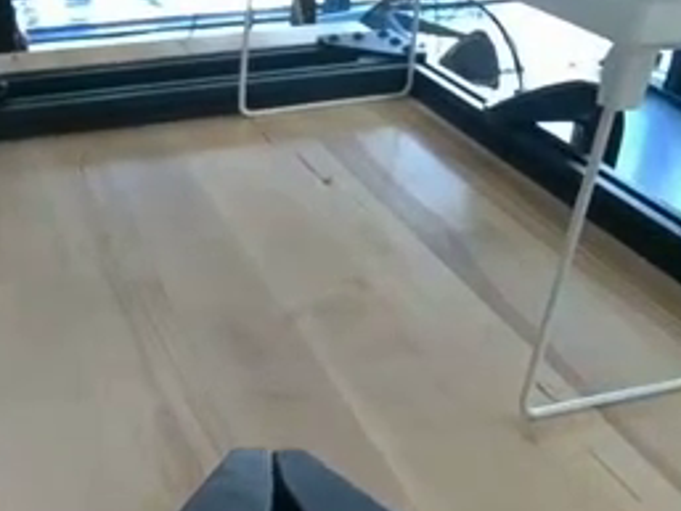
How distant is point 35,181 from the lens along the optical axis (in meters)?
0.48

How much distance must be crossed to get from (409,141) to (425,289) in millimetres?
177

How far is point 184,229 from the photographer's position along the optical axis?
0.44m

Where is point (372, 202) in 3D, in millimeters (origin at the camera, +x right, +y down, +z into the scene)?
(15, -28, 484)

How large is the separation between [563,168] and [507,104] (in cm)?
6.5

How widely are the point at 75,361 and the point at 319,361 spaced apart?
9.9 cm

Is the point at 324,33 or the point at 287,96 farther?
the point at 324,33

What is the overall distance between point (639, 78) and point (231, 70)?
0.40 m

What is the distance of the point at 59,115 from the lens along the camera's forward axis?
1.766 ft

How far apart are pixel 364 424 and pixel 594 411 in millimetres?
89

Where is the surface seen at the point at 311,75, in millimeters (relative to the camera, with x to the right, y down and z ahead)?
(-23, -123, 611)

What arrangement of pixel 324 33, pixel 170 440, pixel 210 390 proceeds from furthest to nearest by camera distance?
pixel 324 33 > pixel 210 390 > pixel 170 440

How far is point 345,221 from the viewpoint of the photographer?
463mm

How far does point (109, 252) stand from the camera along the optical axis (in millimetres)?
415

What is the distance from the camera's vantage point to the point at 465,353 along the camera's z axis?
14.45 inches

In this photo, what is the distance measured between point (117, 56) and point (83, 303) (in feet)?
1.03

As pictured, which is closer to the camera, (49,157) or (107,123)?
(49,157)

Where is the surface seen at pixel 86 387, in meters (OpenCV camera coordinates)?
(-0.100, 0.052, 0.323)

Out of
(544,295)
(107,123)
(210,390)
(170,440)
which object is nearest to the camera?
(170,440)

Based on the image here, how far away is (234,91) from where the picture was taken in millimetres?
585

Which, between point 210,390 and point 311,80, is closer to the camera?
point 210,390

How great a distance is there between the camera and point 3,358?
333 millimetres

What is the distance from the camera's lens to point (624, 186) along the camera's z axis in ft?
1.57
